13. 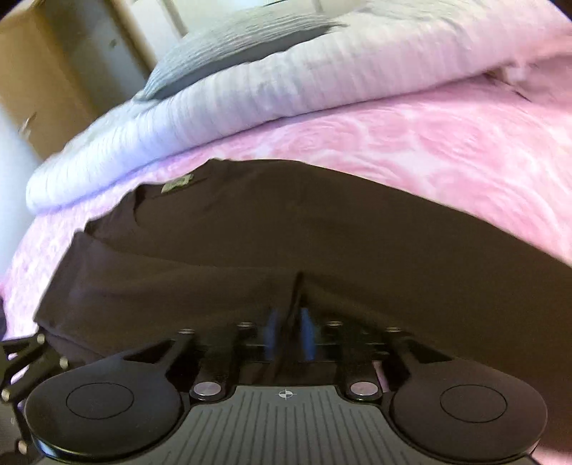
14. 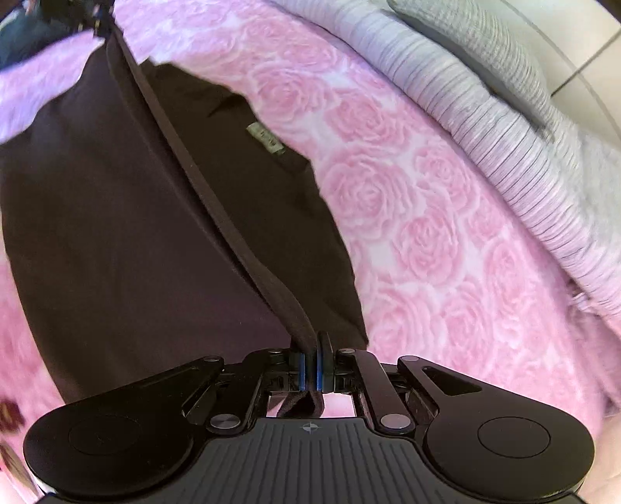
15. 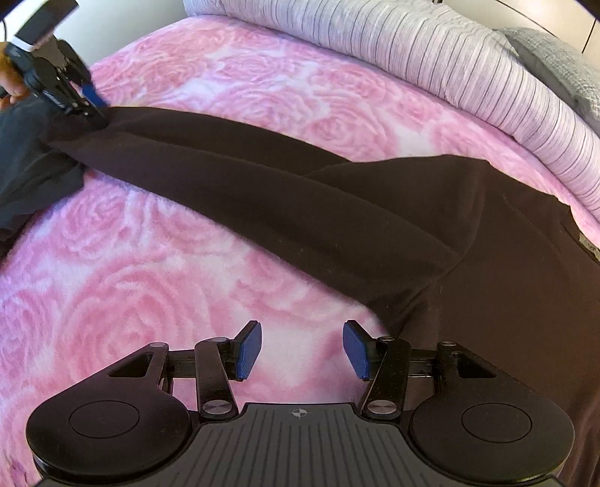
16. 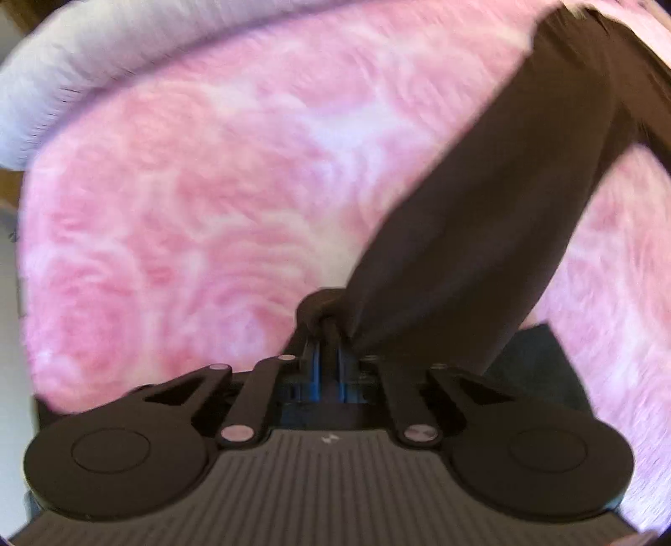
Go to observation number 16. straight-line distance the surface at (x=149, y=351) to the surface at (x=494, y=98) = 37 centimetres
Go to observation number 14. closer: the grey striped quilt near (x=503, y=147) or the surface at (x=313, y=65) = the grey striped quilt near (x=503, y=147)
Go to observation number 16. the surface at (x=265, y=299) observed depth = 20 centimetres
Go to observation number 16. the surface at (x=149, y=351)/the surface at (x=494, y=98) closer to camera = the surface at (x=149, y=351)
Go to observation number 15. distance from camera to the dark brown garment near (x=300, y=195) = 20 centimetres
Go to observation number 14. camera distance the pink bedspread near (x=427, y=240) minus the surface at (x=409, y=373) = 24 centimetres
